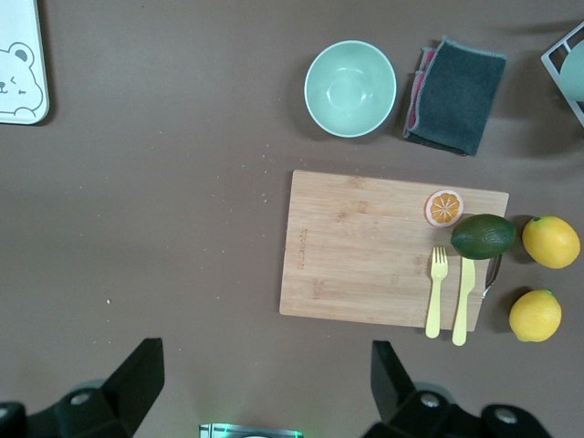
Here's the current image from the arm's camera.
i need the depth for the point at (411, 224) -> It's roughly 54.2 centimeters from the lens.
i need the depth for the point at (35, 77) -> It's roughly 50.8 centimeters from the lens.
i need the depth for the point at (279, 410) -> It's roughly 64.8 centimeters from the lens.
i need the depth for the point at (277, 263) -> It's roughly 57.6 centimeters from the lens.
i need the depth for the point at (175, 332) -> It's roughly 61.1 centimeters from the lens.
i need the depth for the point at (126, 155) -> It's roughly 53.7 centimeters from the lens.
